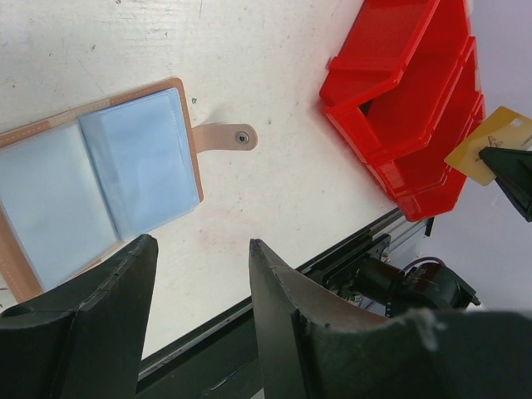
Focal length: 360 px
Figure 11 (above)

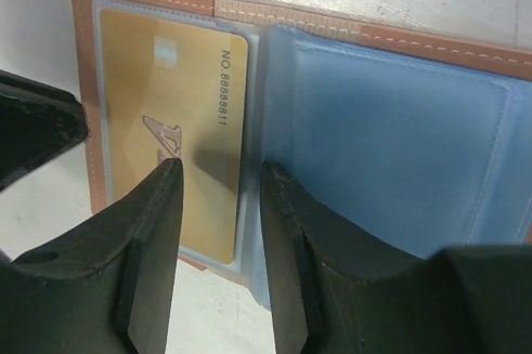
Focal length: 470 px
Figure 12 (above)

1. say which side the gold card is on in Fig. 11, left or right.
Right.
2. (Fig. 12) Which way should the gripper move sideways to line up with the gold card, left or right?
Left.
